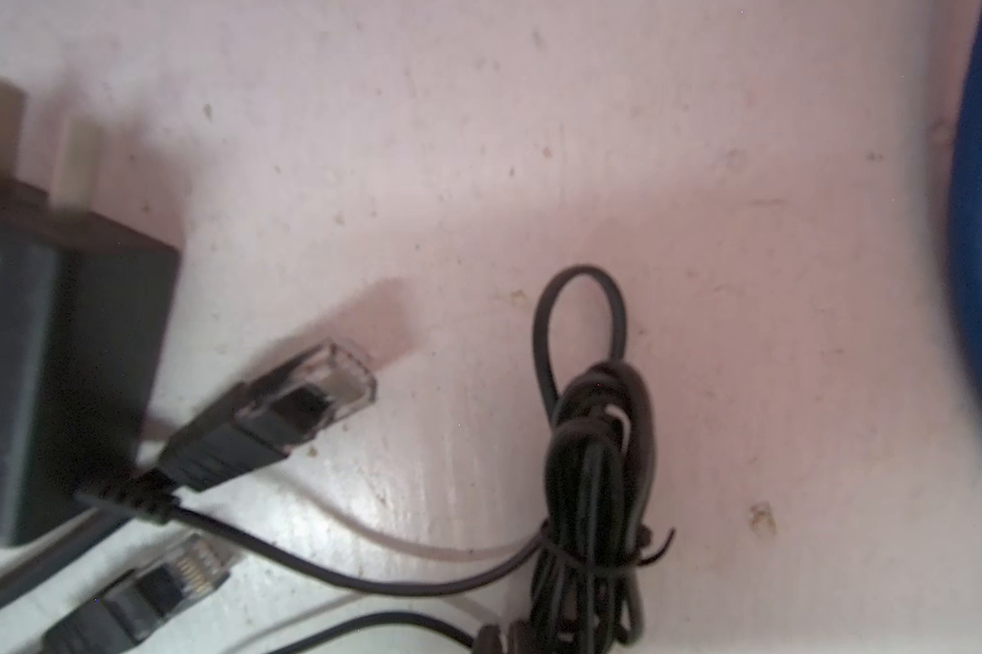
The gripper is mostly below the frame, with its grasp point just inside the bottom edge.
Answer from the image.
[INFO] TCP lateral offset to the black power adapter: left 7.3 centimetres
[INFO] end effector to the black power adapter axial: 0.8 centimetres
